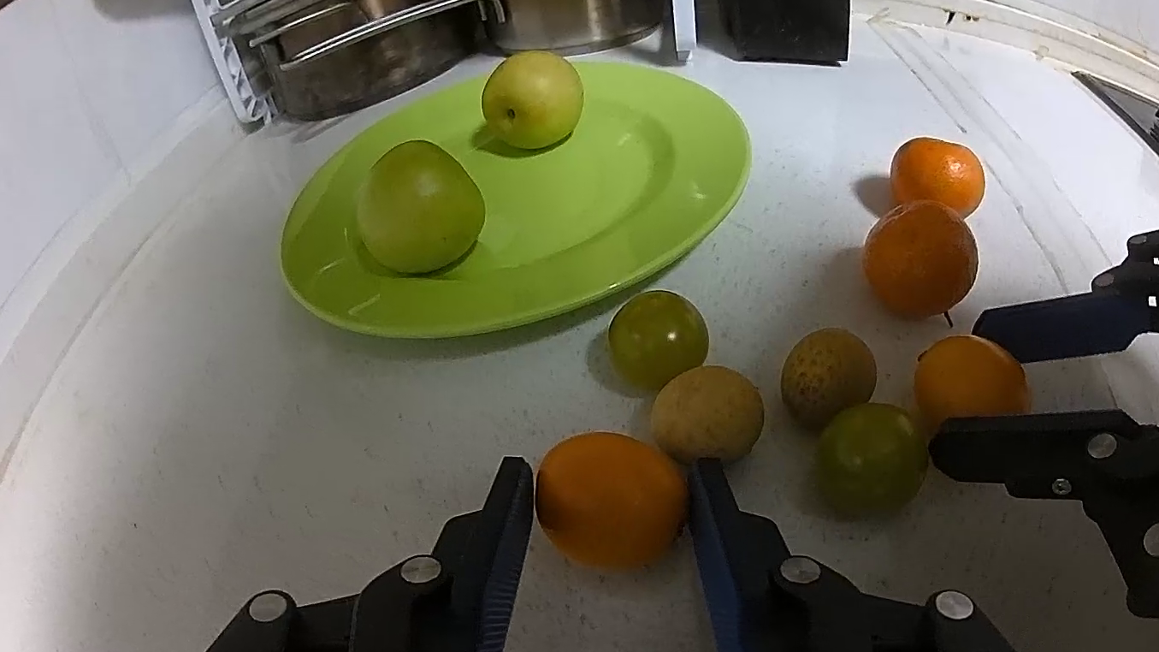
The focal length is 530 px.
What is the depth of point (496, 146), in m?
0.261
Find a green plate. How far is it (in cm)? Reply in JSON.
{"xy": [659, 237], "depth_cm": 17.8}
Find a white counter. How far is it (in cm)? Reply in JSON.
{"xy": [188, 485], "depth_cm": 14.8}
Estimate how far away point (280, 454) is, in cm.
15.5
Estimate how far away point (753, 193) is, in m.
0.217
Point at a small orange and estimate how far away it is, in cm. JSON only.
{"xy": [612, 498], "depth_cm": 10.7}
